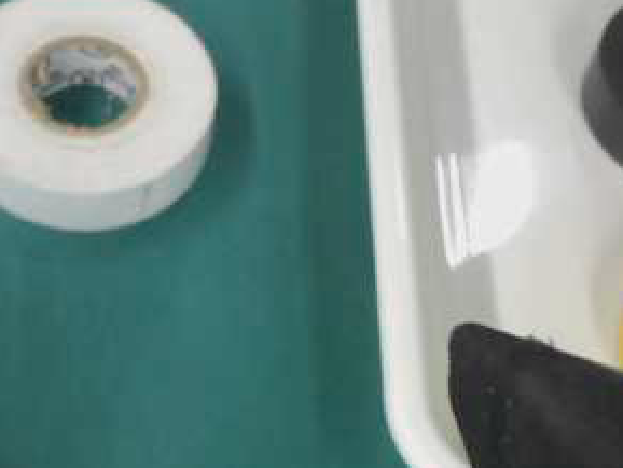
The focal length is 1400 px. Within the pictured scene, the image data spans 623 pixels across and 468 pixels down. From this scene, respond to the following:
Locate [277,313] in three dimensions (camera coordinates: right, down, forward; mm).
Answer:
(-9, 22, 381)

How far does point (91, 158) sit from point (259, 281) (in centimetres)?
5.7

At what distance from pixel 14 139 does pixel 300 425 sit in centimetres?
11.1

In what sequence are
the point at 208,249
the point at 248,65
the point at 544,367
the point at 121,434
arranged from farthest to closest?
the point at 248,65, the point at 208,249, the point at 121,434, the point at 544,367

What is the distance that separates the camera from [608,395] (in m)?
0.12

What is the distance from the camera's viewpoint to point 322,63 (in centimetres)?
43.3

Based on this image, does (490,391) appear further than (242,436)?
No

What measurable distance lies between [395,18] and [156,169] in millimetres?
81

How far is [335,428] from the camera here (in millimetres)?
363

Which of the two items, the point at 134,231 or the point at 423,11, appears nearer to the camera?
the point at 134,231

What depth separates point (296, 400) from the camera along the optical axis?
367 millimetres

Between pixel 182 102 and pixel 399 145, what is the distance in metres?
0.07

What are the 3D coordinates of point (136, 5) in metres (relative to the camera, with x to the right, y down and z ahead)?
(-0.051, -0.067, 0.414)

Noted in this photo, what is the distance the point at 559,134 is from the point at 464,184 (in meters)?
0.04

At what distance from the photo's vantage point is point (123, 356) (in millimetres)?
367

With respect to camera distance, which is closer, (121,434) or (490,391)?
(490,391)

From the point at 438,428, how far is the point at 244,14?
0.550ft

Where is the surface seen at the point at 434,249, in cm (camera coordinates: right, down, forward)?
(3.4, 0.4, 39.4)

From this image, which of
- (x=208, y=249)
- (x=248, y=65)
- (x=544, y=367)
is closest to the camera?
(x=544, y=367)

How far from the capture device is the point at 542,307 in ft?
1.28

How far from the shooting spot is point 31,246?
15.06 inches

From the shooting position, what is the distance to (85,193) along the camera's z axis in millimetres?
375

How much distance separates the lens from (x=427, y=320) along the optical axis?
36.7 centimetres
